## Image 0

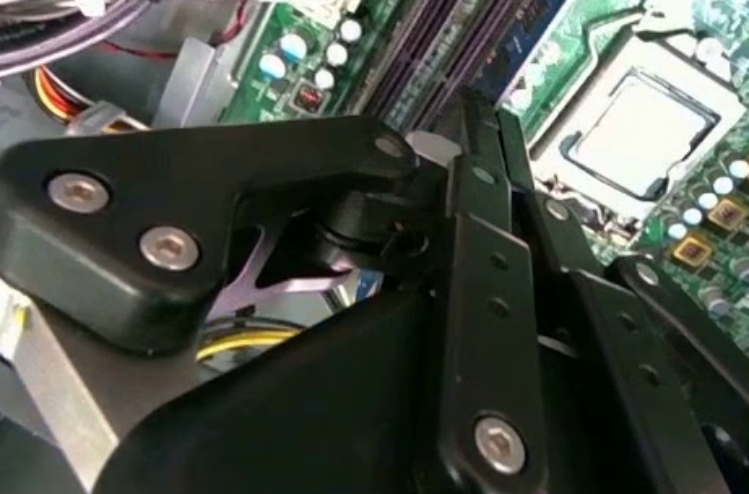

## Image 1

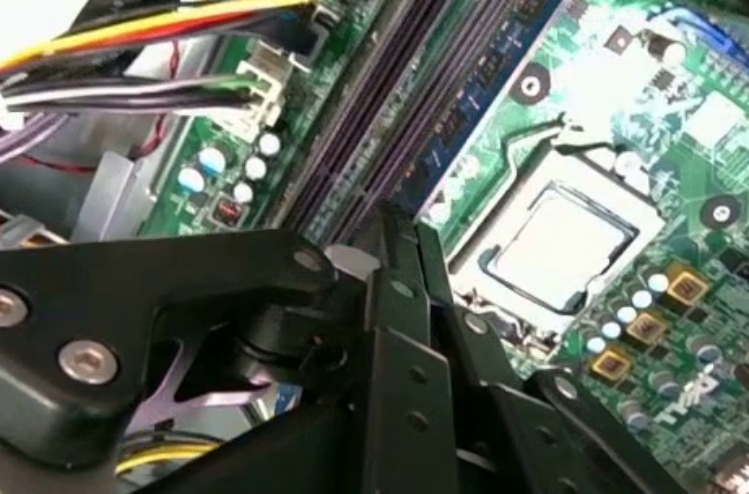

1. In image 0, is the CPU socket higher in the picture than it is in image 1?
Yes.
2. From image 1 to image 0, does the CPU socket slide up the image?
Yes.
